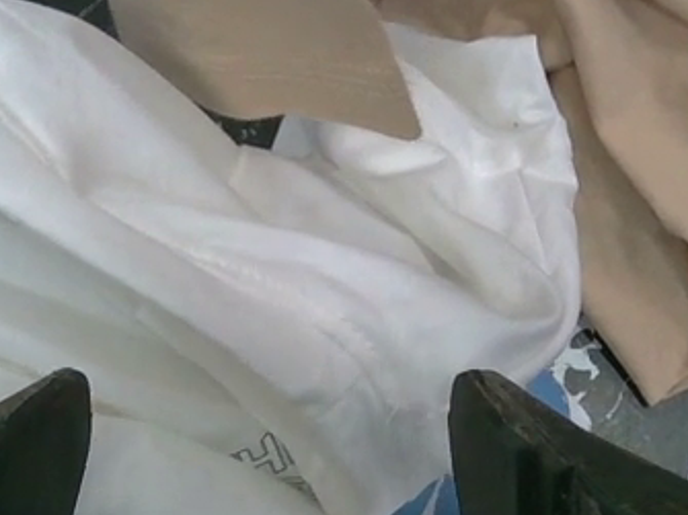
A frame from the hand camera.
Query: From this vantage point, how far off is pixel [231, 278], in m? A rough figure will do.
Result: Looks like 0.15 m.
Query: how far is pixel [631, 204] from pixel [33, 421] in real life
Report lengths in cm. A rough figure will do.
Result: ~23 cm
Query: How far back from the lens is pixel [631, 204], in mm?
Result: About 284 mm.
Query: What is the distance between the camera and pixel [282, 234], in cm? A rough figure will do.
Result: 16 cm, roughly.
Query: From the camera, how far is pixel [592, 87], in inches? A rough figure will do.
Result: Roughly 10 in from the viewpoint.
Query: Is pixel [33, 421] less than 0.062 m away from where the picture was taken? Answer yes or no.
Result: No.
